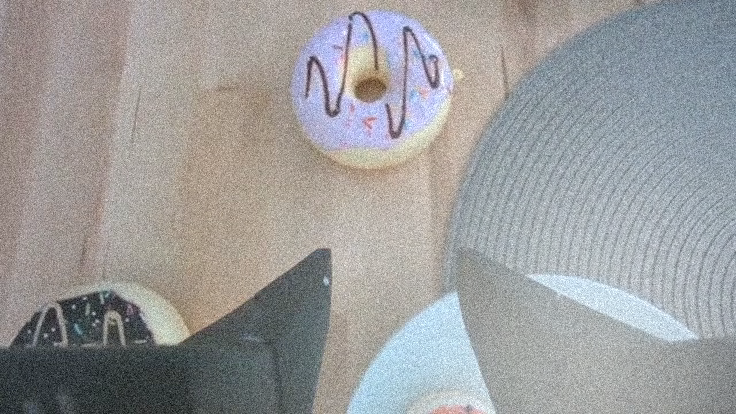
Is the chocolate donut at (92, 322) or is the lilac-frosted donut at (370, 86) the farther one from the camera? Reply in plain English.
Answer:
My answer is the lilac-frosted donut.
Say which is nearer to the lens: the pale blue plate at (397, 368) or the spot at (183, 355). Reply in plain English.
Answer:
The spot at (183, 355) is the nearer one.
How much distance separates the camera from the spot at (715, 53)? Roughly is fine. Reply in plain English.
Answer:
It's about 216 mm away.
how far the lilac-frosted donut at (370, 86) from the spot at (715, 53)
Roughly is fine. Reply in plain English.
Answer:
Around 202 mm.
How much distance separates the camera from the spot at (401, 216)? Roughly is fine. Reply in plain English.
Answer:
202 mm from the camera.
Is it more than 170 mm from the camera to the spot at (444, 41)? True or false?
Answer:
true
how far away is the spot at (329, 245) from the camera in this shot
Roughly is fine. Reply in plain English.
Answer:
It's about 200 mm away.
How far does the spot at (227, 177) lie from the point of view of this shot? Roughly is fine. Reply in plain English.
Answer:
The depth is 208 mm.
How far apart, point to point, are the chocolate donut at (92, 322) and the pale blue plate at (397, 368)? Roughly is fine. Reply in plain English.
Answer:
They're about 141 mm apart.
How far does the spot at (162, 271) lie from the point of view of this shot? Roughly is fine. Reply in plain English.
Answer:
I'd estimate 200 mm.
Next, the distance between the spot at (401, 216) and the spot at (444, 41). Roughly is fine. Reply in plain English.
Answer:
About 108 mm.
